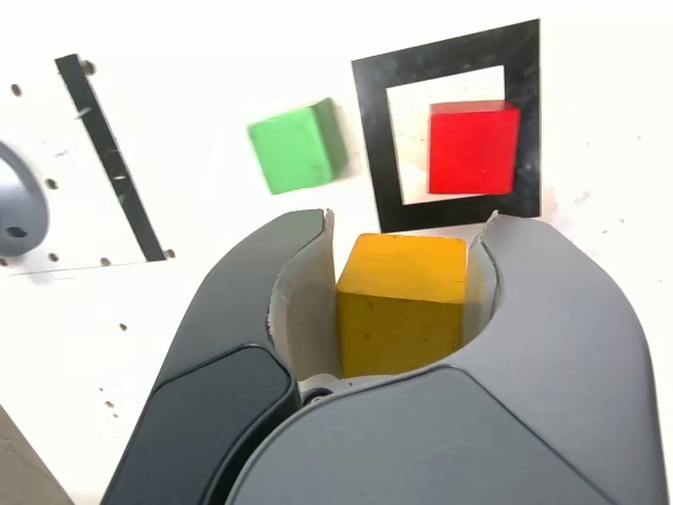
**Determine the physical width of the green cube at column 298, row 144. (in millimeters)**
48

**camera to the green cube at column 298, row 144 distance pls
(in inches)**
8.5

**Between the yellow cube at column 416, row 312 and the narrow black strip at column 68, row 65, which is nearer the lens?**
yellow cube

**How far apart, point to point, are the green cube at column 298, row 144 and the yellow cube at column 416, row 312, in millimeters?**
132

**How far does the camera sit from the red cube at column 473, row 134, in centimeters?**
19.4

